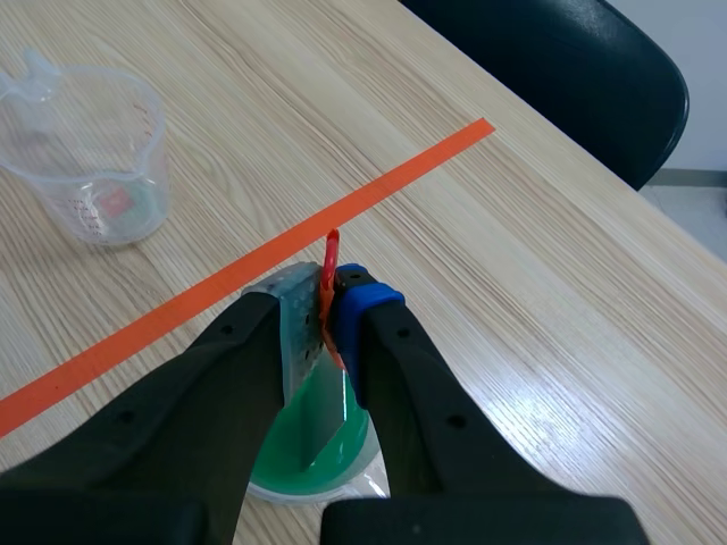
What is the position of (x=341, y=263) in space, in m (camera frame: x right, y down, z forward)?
(-0.022, -0.004, 0.336)

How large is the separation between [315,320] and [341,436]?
154 mm

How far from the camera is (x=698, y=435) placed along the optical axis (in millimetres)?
321

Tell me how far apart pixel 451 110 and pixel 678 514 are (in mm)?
378

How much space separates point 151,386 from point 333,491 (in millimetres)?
198

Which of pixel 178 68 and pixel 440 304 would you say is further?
pixel 178 68

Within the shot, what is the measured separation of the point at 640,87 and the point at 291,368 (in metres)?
0.477

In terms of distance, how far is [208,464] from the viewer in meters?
0.076

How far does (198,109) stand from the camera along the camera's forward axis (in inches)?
15.23

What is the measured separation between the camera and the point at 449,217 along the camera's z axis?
37.8cm

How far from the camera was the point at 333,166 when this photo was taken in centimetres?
38.3

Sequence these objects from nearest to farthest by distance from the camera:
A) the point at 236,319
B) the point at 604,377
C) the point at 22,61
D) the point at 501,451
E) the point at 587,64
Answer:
1. the point at 501,451
2. the point at 236,319
3. the point at 604,377
4. the point at 22,61
5. the point at 587,64

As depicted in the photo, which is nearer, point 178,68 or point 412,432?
point 412,432

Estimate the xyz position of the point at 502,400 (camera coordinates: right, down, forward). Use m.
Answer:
(0.092, 0.091, 0.308)

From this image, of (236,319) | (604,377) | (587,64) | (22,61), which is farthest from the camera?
(587,64)

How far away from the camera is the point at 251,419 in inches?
3.69

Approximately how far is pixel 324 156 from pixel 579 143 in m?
0.281

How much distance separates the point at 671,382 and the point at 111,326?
40.6 cm

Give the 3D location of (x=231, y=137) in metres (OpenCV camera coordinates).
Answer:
(-0.118, -0.113, 0.378)

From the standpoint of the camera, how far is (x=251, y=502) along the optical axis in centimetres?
25.1

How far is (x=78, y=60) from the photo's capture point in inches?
15.35

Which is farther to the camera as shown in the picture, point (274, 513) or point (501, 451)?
point (274, 513)

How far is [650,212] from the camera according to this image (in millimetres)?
425
